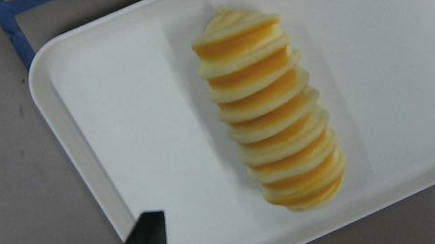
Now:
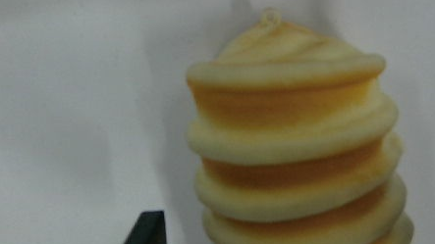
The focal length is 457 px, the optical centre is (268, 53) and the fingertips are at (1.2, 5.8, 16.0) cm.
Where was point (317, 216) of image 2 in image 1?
[264, 89]
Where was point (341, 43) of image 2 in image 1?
[255, 13]
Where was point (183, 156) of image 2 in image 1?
[199, 87]
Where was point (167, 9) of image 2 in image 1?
[174, 19]
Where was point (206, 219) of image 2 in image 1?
[219, 112]
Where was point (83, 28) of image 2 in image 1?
[137, 38]
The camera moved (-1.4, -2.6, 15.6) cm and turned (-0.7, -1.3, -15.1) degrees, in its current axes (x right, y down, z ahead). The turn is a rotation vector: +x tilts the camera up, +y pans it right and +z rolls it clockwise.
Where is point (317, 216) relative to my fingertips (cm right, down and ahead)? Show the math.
Match in image 1: (264, 89)
Lens distortion: small
With the camera's turn undone = (264, 89) rotated by (0.7, 1.3, 15.1) degrees = (266, 83)
Shift in y = 83 − 216 = -133 px
Pixels from centre = 83 − 53 = 30 px
Depth = (focal length × move down − pixels from centre × move ahead) / shift = (457 × (-2.6) − 30 × 15.6) / (-133) = (-1188.2 − 468) / (-133) = -1656.2 / (-133) = 12.5 cm
Right of the camera = (x − centre x) × depth / focal length = (317 − 268) × 12.5 / 457 = 1.3 cm
Down from the camera = (y − centre y) × depth / focal length = (216 − 53) × 12.5 / 457 = 4.5 cm
Offset = (right, down, depth) − fingertips = (1.3, 4.5, 12.5) − (1.2, 5.8, 16.0) = (0.1, -1.3, -3.5) cm
Between the fingers? maybe
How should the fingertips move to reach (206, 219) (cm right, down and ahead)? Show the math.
Match in image 1: (219, 112)
Lens distortion: small
With the camera's turn undone = (219, 112) rotated by (0.7, 1.3, 15.1) degrees = (217, 93)
Shift in y = 93 − 219 = -126 px
Pixels from centre = 93 − 53 = 40 px
Depth = (focal length × move down − pixels from centre × move ahead) / shift = (457 × (-2.6) − 40 × 15.6) / (-126) = (-1188.2 − 624) / (-126) = -1812.2 / (-126) = 14.4 cm
Right of the camera = (x − centre x) × depth / focal length = (206 − 268) × 14.4 / 457 = -2.0 cm
Down from the camera = (y − centre y) × depth / focal length = (219 − 53) × 14.4 / 457 = 5.2 cm
Offset = (right, down, depth) − fingertips = (-2.0, 5.2, 14.4) − (1.2, 5.8, 16.0) = (-3.2, -0.6, -1.6) cm
Between the fingers? maybe
